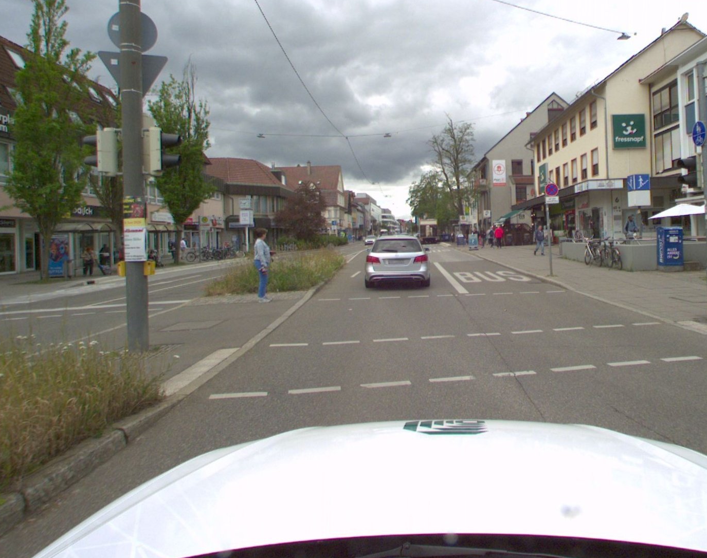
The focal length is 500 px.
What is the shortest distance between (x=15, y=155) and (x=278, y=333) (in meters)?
22.5

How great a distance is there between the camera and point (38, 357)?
141 inches

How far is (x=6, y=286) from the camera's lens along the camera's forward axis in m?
23.9

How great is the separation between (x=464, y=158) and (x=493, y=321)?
50.9 meters

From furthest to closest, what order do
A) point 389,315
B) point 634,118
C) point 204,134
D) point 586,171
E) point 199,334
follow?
point 204,134 > point 586,171 > point 634,118 > point 389,315 > point 199,334

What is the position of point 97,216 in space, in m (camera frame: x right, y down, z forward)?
(-16.47, -4.28, 36.37)

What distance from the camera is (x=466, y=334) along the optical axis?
7.17m

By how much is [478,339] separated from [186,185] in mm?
31698

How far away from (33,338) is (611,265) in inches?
659

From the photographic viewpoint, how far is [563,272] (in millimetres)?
15579

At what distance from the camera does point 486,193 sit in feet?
197

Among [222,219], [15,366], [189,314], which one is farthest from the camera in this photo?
[222,219]

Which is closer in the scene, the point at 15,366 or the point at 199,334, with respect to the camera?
the point at 15,366

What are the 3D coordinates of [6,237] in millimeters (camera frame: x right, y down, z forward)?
(-19659, -2591, 32901)

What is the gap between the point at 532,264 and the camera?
19.3 m

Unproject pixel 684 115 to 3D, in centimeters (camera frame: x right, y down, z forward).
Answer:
(1720, -827, 2272)

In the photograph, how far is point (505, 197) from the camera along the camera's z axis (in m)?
56.0

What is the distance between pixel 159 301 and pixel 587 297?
34.3ft

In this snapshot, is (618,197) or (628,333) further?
(618,197)

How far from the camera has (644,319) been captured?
7756mm

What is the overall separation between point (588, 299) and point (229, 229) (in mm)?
56563

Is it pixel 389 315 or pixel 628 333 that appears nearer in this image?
pixel 628 333

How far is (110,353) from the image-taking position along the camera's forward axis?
4336 millimetres
